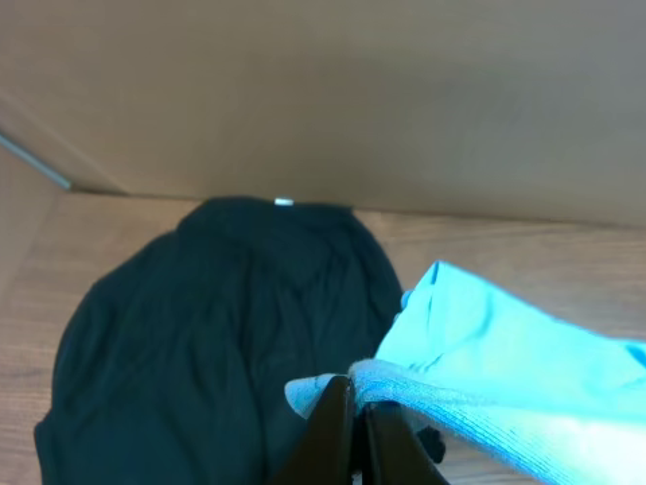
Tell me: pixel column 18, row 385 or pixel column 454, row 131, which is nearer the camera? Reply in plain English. Pixel column 454, row 131 is the nearer one.
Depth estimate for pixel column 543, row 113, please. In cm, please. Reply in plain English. Estimated at 36.8 cm.
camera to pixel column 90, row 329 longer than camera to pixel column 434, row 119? Yes
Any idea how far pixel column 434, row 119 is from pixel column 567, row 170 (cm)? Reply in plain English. My estimate is 15.8 cm.
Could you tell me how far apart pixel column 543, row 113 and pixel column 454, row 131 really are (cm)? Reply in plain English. Roughly 8.0 cm in a straight line.
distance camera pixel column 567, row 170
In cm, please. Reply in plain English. The depth is 43.2 cm.
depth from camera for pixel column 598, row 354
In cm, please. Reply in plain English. It's 43.0 cm away.
